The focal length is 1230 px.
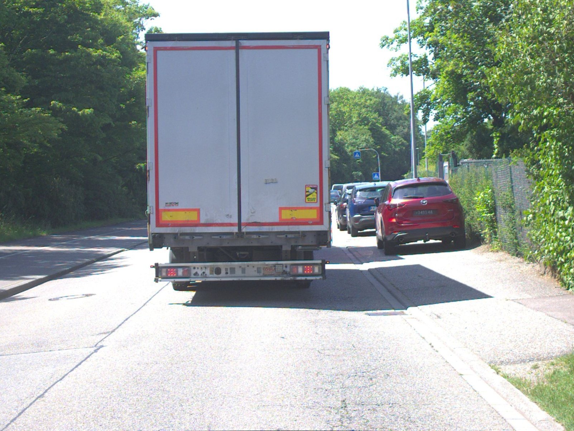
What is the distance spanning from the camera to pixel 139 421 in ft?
27.3

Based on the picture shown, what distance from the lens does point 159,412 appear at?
870 centimetres

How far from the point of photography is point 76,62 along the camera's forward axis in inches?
1997

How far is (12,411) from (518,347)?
207 inches

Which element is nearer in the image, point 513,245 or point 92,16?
point 513,245

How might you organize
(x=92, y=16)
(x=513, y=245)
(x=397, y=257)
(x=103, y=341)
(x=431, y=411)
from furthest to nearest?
(x=92, y=16), (x=397, y=257), (x=513, y=245), (x=103, y=341), (x=431, y=411)

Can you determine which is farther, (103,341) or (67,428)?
(103,341)

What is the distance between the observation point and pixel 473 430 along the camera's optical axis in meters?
8.12

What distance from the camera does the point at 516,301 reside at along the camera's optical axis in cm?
1627

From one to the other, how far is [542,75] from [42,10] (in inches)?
1404

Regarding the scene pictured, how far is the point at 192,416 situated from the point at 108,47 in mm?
44925

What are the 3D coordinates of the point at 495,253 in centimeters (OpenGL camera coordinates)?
(429, -77, -2531)

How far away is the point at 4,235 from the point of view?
41.1 metres

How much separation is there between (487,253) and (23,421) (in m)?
18.5

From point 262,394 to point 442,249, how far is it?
19.5 meters

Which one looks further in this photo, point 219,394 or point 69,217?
point 69,217

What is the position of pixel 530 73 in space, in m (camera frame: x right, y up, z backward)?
(2.95, 1.72, -14.95)

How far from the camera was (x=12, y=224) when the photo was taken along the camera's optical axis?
152ft

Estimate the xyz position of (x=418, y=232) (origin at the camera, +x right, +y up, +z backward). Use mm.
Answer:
(2881, -378, -27064)

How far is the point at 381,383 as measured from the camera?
33.2 ft

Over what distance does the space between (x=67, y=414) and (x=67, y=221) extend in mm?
46670

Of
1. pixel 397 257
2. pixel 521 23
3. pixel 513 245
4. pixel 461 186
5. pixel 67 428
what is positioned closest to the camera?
pixel 67 428

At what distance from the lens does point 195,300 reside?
17592 mm
